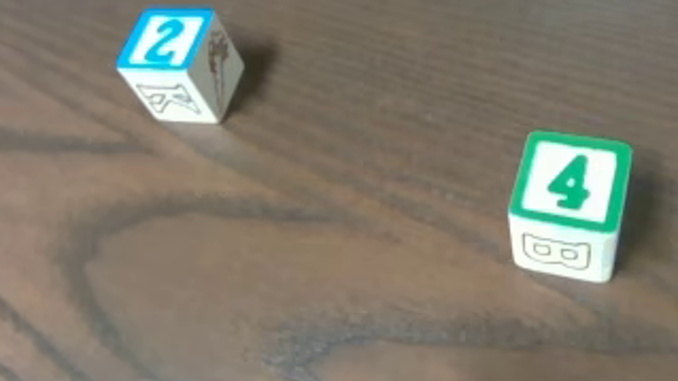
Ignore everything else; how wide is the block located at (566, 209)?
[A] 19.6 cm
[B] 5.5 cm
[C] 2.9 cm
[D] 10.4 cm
[C] 2.9 cm
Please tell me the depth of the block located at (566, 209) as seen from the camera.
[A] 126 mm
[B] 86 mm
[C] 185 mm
[C] 185 mm
